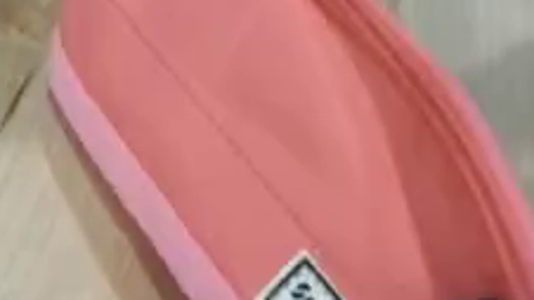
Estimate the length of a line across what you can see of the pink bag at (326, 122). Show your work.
Real size ≈ 8.4 cm
Opposite edges: (155, 242), (423, 56)
Size in pixels = √((423 − 155)² + (242 − 56)²) = 326 px
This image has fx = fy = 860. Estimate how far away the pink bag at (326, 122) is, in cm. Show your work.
Distance from the camera = focal length × real size ÷ size in pixels = 860 × 8.4 ÷ 326 = 22.2 cm
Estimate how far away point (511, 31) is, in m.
0.413
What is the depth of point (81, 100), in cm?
28.7
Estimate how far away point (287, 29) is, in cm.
21.1
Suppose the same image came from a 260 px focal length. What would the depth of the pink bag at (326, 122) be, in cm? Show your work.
Distance from the camera = focal length × real size ÷ size in pixels = 260 × 8.4 ÷ 326 = 6.7 cm
